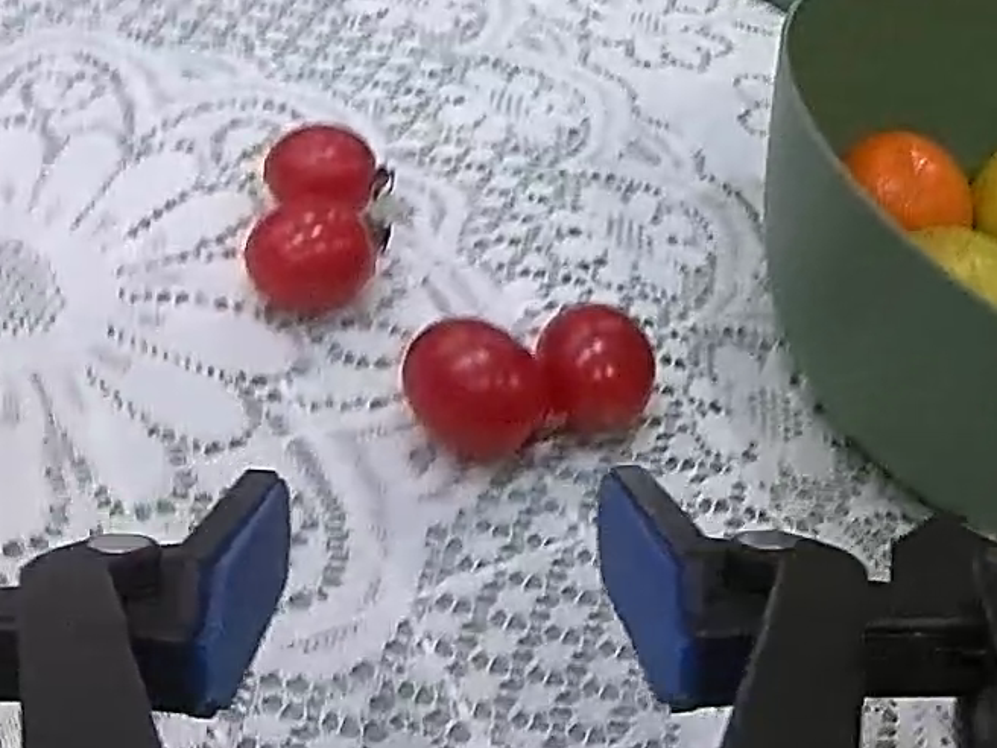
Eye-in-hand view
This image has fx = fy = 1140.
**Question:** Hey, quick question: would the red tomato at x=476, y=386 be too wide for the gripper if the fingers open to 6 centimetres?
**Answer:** No.

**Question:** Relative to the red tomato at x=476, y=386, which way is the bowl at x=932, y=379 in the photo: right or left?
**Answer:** Right.

